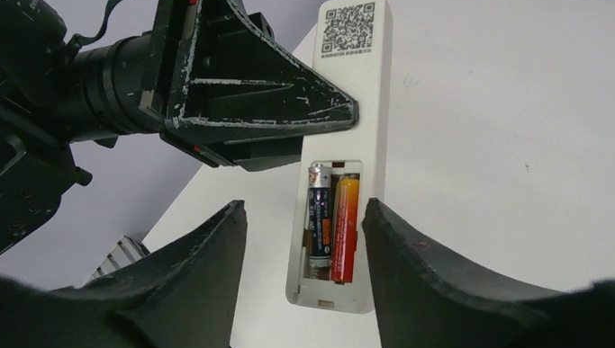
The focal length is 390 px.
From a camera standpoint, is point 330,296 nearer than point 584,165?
Yes

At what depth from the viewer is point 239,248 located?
128 millimetres

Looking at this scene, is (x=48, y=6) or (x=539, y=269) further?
(x=539, y=269)

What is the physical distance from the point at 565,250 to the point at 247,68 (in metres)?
0.402

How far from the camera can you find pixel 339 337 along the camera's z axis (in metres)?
0.475

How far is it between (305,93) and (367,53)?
1.33 inches

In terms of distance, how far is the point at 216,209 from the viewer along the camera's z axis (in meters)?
0.657

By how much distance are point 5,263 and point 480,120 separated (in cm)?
74.6

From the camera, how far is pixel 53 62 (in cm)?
21.4

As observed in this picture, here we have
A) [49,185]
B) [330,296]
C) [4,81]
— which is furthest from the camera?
[49,185]

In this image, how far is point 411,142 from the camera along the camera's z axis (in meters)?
0.556

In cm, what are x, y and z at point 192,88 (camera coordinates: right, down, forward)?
(-5.5, -4.1, 18.4)

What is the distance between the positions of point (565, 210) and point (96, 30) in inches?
25.80

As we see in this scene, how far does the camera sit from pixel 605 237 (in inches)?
15.87

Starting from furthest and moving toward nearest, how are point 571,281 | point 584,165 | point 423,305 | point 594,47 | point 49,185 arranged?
point 594,47 > point 584,165 > point 571,281 > point 49,185 > point 423,305

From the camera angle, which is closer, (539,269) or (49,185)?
(49,185)

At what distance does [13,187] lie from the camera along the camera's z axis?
0.730 feet

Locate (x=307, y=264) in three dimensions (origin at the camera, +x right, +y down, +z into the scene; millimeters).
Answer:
(0, 38, 163)

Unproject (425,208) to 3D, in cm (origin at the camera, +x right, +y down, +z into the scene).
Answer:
(15.3, 4.4, 50.3)

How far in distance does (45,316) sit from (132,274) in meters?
0.041

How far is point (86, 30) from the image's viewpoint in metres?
0.545

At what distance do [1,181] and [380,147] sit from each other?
21.0 cm

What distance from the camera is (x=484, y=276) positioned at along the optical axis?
78 millimetres
